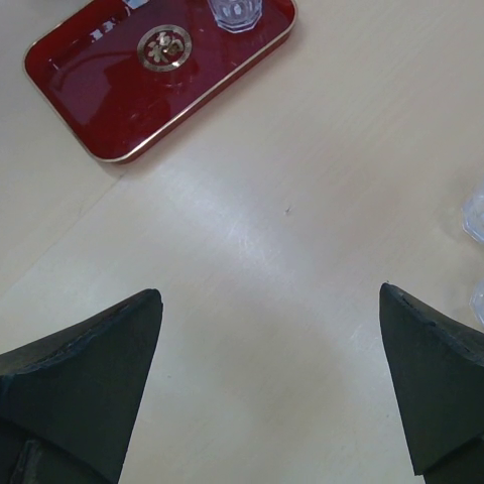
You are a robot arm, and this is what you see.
Question: Which edge of the gold emblem, left or right as the camera sees it, should a person grab to hold it at the end farthest from the gripper?
Answer: Left.

Question: If the gold emblem had to be moved to sit on the centre marker, should it go right or left?
Answer: Right.

